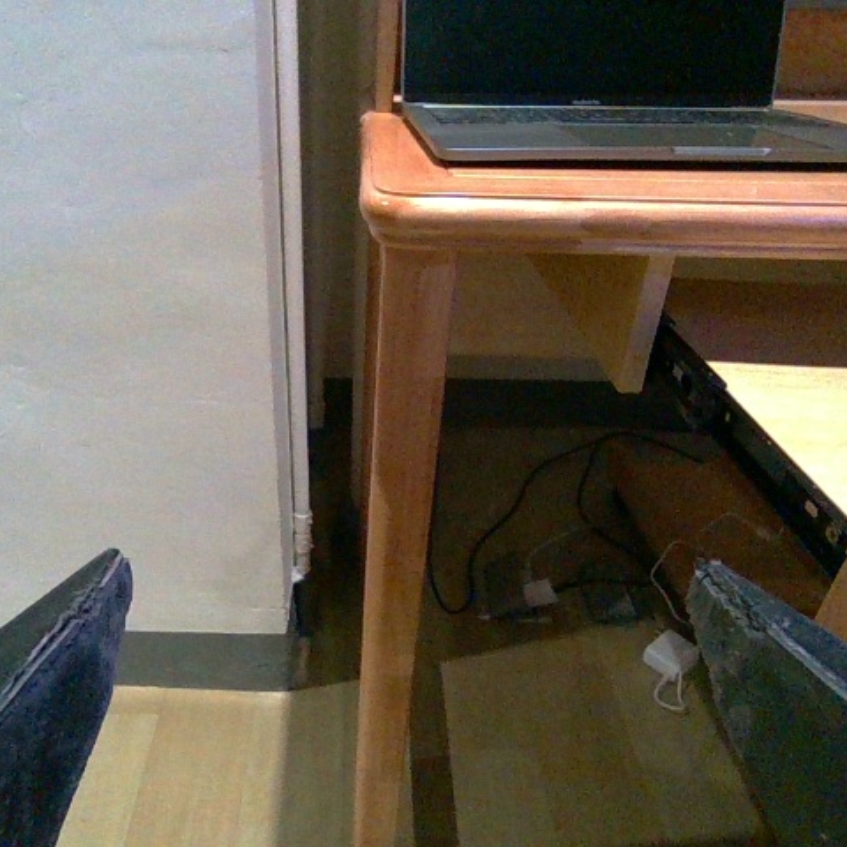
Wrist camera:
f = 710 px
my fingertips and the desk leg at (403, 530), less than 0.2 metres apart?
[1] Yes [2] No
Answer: [2]
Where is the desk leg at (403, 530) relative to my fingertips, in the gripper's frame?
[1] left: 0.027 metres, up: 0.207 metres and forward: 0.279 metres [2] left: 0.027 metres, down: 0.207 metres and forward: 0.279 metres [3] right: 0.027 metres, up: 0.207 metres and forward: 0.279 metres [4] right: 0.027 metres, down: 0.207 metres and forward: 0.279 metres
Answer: [4]
